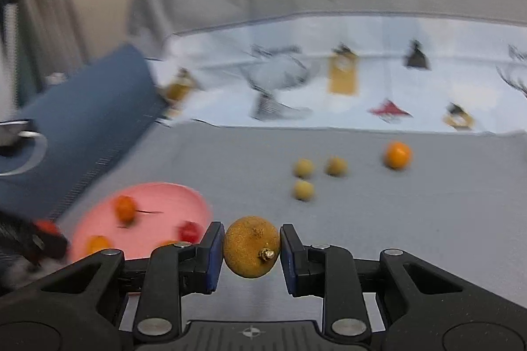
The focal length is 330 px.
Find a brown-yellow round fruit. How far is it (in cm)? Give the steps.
Position in the image: (252, 241)
Opposite edges: (251, 215), (251, 278)
Span in pixels = 278 - 215 = 63 px
True span ~ 2.6 cm
Distance from the camera = focal length * true span / span in pixels = 330 * 2.6 / 63 = 13.6 cm
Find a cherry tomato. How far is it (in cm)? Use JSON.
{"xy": [188, 231], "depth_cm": 39.1}
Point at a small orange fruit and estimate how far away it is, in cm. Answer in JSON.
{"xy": [399, 155], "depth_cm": 44.8}
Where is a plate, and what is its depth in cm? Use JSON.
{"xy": [178, 203], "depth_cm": 45.5}
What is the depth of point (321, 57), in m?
0.672
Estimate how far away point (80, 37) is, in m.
1.028
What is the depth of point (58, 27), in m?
0.921
